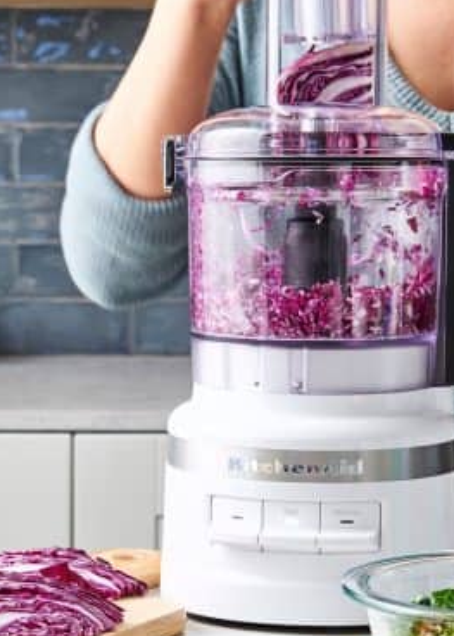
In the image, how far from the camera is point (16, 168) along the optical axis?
11.2ft

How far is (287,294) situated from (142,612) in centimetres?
26

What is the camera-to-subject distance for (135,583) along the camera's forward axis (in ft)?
4.97

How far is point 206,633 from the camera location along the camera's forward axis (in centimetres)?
145

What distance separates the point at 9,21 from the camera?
337 centimetres

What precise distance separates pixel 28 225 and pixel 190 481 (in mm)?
1999

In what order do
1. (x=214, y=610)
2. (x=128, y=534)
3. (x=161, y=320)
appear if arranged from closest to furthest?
(x=214, y=610), (x=128, y=534), (x=161, y=320)

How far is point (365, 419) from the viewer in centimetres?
142

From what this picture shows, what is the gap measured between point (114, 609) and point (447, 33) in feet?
2.32

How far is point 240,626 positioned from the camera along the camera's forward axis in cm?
146

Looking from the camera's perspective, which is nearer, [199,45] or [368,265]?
[368,265]

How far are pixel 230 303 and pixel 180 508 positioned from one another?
6.4 inches

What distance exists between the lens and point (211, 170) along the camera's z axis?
1.49m

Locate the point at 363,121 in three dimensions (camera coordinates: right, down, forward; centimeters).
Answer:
(10, -15, 145)

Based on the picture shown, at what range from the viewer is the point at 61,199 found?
11.1ft

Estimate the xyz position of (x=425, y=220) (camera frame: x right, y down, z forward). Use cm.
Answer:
(15, -7, 148)

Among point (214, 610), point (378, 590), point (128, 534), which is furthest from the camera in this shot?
point (128, 534)

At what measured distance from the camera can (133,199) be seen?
1757 mm

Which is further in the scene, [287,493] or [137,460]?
[137,460]

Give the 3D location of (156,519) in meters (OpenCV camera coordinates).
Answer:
(-0.10, 0.29, 2.71)

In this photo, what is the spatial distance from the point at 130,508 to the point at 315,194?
4.37ft

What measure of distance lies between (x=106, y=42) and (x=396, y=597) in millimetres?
2254

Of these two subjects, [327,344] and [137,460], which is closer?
[327,344]
